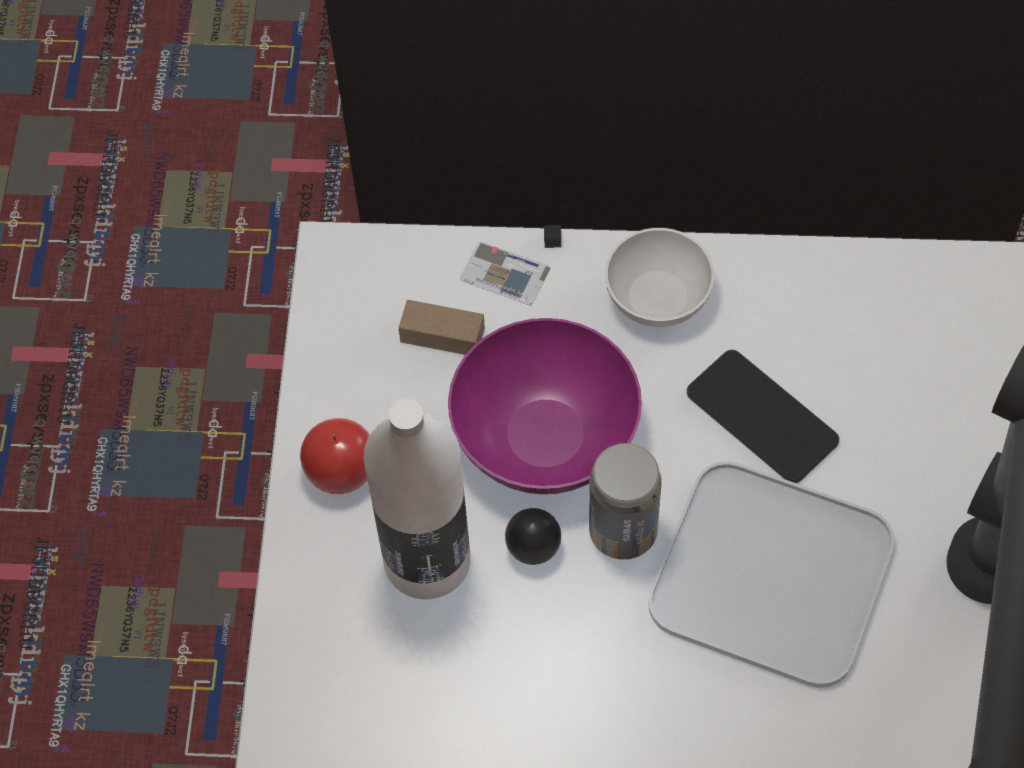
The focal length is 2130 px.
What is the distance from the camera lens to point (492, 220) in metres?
2.97

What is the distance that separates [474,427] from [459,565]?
16.5cm

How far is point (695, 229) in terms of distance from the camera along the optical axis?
9.712ft

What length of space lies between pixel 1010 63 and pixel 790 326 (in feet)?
1.85

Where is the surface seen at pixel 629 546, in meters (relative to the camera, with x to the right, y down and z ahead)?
(0.116, 0.161, 2.109)

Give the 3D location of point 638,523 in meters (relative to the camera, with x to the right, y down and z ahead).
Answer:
(0.123, 0.135, 2.067)

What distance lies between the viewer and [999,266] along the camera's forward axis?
229.8cm

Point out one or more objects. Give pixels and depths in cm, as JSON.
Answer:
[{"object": "card", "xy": [505, 273], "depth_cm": 230.8}, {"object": "bottle", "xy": [418, 501], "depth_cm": 193.2}]

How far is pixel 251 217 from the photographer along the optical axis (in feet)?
10.47

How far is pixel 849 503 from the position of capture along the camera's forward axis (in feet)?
7.07

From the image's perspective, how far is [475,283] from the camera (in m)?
2.30

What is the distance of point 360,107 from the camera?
2.75 metres

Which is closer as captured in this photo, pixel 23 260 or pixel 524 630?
pixel 524 630

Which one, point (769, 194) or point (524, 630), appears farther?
point (769, 194)

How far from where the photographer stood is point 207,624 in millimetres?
2876

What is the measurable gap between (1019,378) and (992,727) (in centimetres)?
26.8

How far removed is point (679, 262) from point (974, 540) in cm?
44.7

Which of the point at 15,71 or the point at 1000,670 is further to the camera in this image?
the point at 15,71
